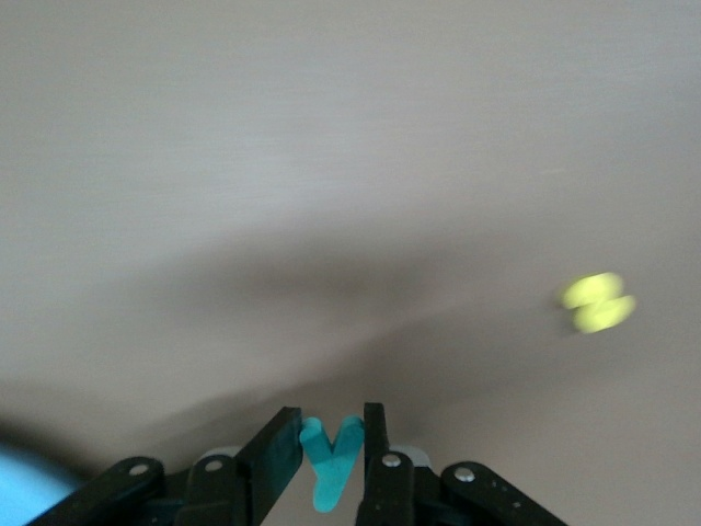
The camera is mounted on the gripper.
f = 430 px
<question>Taking depth into account, what's the distance between the spot at (x=289, y=468) and the spot at (x=50, y=329) in inches?</question>
<answer>4.2 inches.</answer>
<question>Based on this photo, what's the distance between the spot at (x=466, y=79) and the spot at (x=150, y=483) in inches?</question>
<answer>6.9 inches.</answer>
<question>the depth at the spot at (x=466, y=79) in inches?</question>
<answer>6.7 inches.</answer>
<question>Give me the depth of the spot at (x=50, y=329). Answer in inches.</question>
<answer>6.4 inches.</answer>
<question>Find the distance between the spot at (x=169, y=344) and the camera. Answer in inches.</question>
<answer>6.7 inches.</answer>
<question>Estimate, in the real 3D scene, the distance from the spot at (x=169, y=344) to the spot at (x=16, y=216). Answer in inches.</question>
<answer>2.9 inches.</answer>
